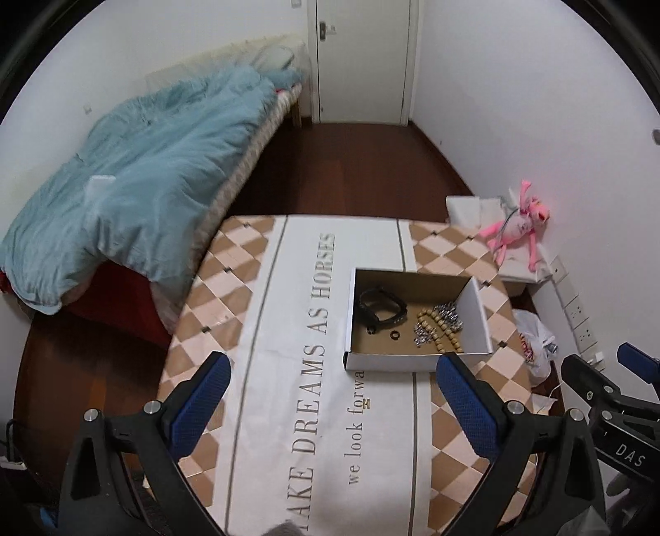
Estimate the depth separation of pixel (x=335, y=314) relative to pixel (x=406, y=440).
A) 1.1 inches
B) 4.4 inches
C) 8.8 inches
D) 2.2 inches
B
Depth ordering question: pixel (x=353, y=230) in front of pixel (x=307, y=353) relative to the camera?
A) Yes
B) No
B
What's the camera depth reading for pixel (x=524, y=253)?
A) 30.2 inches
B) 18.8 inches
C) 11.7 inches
A
